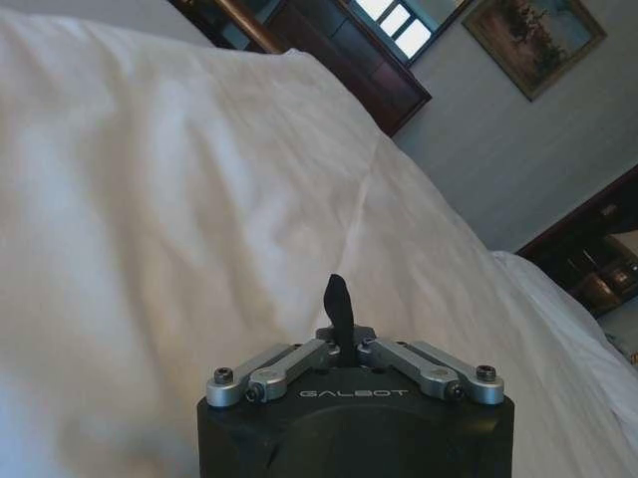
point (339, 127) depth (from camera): 71.1 cm
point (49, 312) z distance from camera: 12.4 cm
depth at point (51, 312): 12.5 cm
